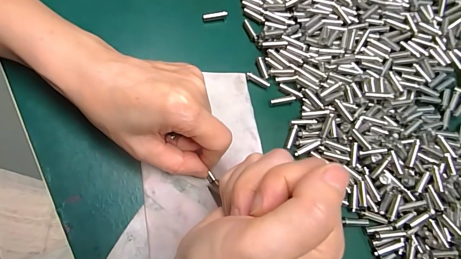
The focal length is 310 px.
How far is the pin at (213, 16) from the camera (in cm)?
27.2
